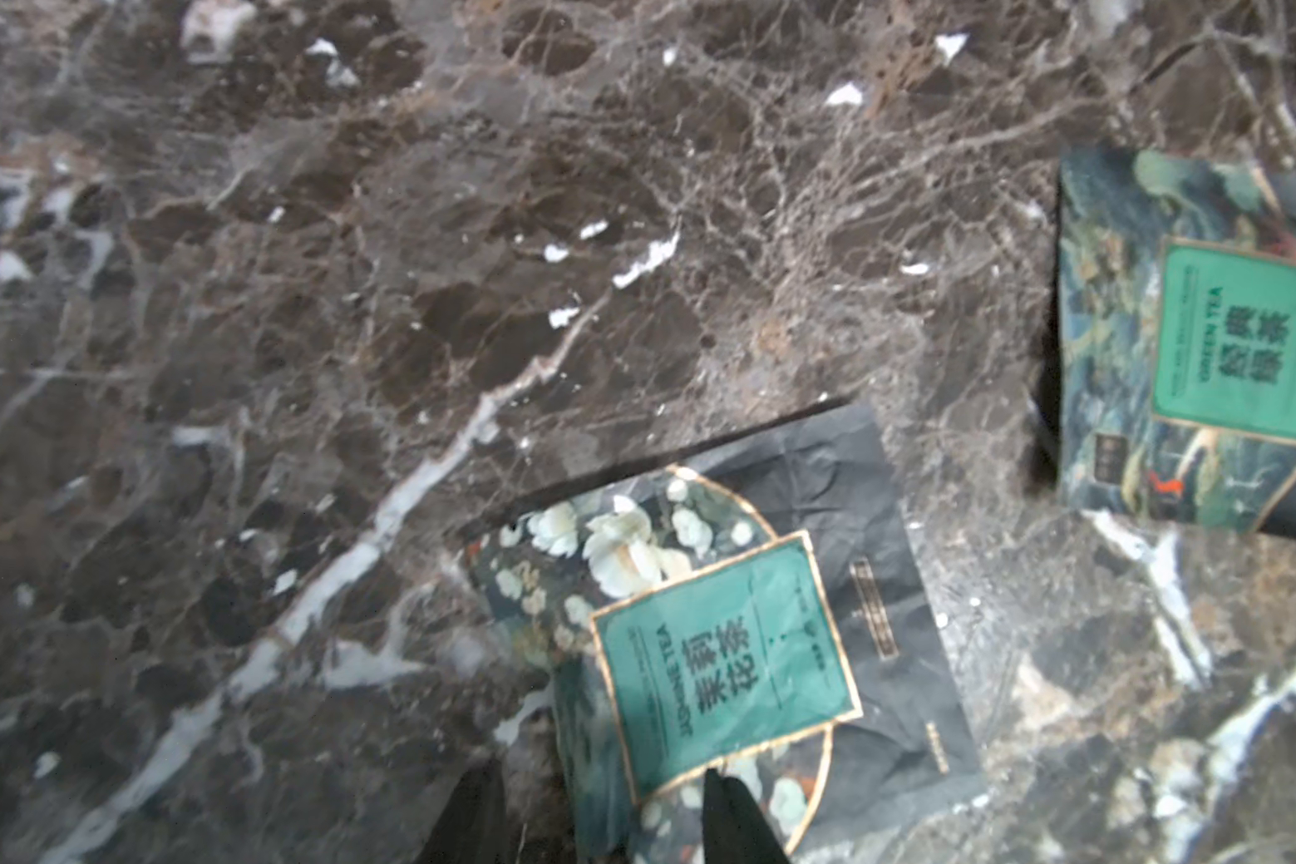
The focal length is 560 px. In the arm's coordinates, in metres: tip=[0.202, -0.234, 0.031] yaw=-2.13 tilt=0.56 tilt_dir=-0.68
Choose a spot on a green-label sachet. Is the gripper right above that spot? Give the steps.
Green-label sachet: at (725, 655)
Where the gripper would land: (620, 763)
Error right in the image ≈ 0.022 m
Error up in the image ≈ 0.020 m
Image right, in the arm's axes = (cos(yaw), sin(yaw)) = (cos(-2.13), sin(-2.13)) = (-0.531, -0.848)
Image up, in the arm's axes = (-sin(yaw), cos(yaw)) = (0.848, -0.531)
Move = error right * image right + error up * image up = 0.022 * (-0.531, -0.848) + 0.020 * (0.848, -0.531) = (0.005, -0.029) m
Goal = tip + move = (0.202, -0.234) + (0.005, -0.029) = (0.207, -0.263) m
Distance to move = sqrt(0.005^2 + (-0.029)^2) = 0.029 m
Lined up (within 0.02 m)? 0.029 >= 0.02, so no
